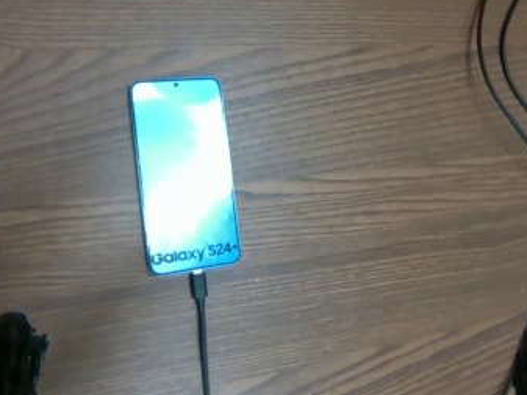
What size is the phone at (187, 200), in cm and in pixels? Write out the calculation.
Real size ≈ 15.5 cm
Endpoints: (174, 79), (195, 269)
Size in pixels = √((195 - 174)² + (269 - 79)²) = 191 px
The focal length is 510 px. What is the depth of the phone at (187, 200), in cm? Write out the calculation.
Depth = focal length · real size / size in pixels = 510 · 15.5 / 191 = 41.4 cm
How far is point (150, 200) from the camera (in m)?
0.40
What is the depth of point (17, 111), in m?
0.39
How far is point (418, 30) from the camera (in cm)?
51.3
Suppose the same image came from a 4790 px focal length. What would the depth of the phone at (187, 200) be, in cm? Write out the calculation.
Depth = focal length · real size / size in pixels = 4790 · 15.5 / 191 = 388.7 cm
